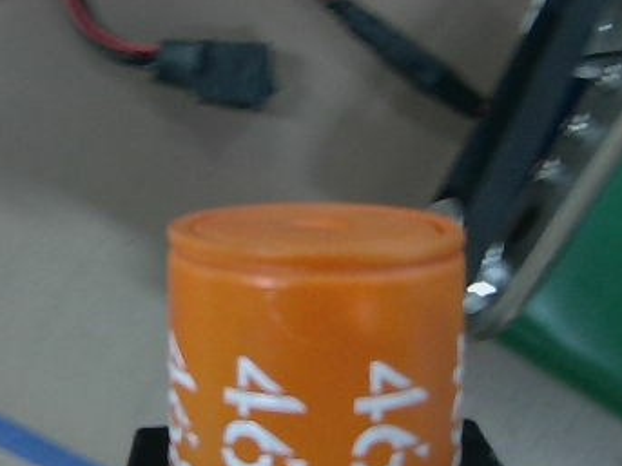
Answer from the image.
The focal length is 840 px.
From the lens, the spot at pixel (387, 229) is about 127 mm away.
From the lens, the spot at pixel (425, 372) is about 120 mm away.
From the lens, the spot at pixel (370, 22) is about 271 mm away.
From the lens, the spot at pixel (135, 330) is about 277 mm away.
From the lens, the spot at pixel (428, 309) is about 119 mm away.
From the lens, the spot at pixel (245, 428) is about 117 mm away.
Along the camera's viewing axis, the spot at pixel (51, 332) is 273 mm out.
distance from the spot at pixel (135, 330) to the spot at pixel (387, 229) is roughly 168 mm
